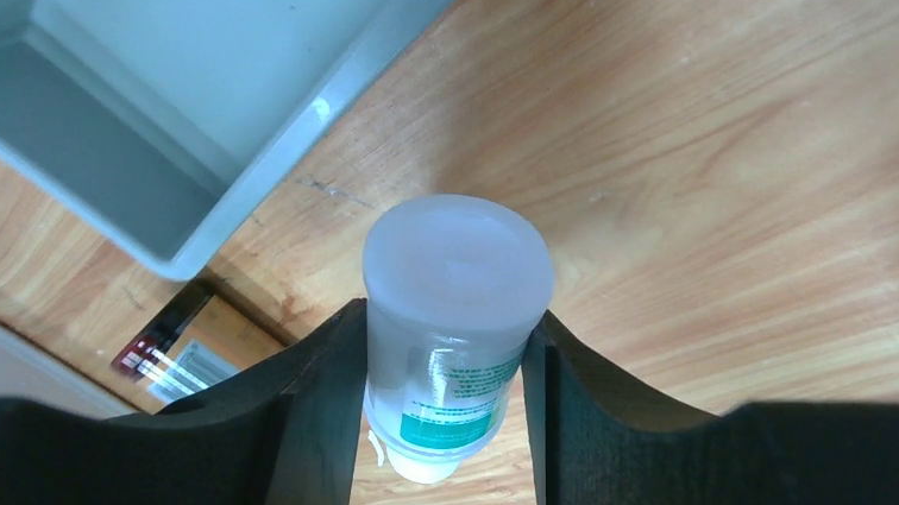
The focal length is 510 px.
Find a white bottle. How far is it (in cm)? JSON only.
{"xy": [459, 276], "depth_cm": 11.8}
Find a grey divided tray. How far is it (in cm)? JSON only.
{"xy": [165, 76], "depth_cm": 15.9}
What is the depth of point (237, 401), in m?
0.077
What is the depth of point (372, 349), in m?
0.128
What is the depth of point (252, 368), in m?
0.093
